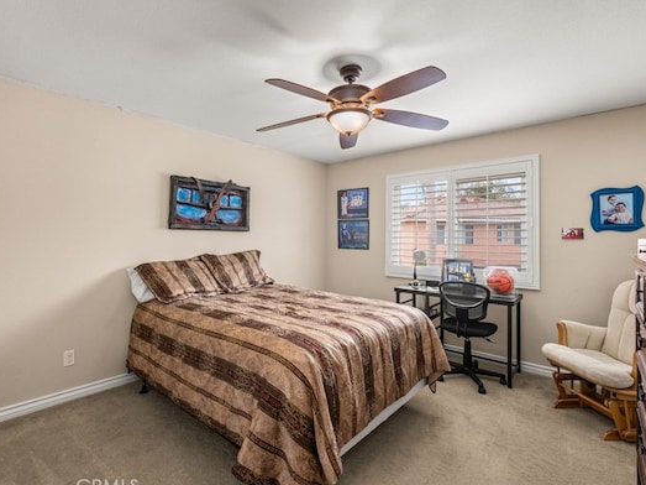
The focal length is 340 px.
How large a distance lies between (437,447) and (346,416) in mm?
804

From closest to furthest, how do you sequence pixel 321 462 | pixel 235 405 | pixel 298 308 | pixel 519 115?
pixel 321 462
pixel 235 405
pixel 298 308
pixel 519 115

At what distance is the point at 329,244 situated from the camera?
518 cm

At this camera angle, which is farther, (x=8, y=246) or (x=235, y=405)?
(x=8, y=246)

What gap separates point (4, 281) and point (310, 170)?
3621 mm

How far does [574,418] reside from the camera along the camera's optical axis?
8.52 ft

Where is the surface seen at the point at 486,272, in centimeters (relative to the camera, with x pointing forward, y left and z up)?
(376, -173, -32)

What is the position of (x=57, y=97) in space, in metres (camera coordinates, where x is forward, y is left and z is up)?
(2.55, 2.13, 1.17)

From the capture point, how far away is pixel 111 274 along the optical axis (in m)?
2.90

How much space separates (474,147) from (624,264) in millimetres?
1698

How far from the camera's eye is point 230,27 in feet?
5.95

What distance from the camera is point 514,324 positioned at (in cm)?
366

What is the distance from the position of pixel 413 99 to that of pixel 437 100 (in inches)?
8.3

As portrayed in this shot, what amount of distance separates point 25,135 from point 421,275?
4.09 meters

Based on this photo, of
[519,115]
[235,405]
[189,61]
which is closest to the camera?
[235,405]

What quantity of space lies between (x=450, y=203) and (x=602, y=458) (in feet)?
8.33

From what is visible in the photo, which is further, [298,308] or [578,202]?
[578,202]

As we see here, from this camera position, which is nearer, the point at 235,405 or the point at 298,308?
the point at 235,405

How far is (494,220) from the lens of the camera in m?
3.71

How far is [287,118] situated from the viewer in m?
3.20

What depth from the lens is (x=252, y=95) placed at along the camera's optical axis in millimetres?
2692

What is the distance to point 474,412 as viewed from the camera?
266cm

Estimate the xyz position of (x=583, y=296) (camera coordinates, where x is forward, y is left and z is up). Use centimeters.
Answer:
(327, -236, -48)
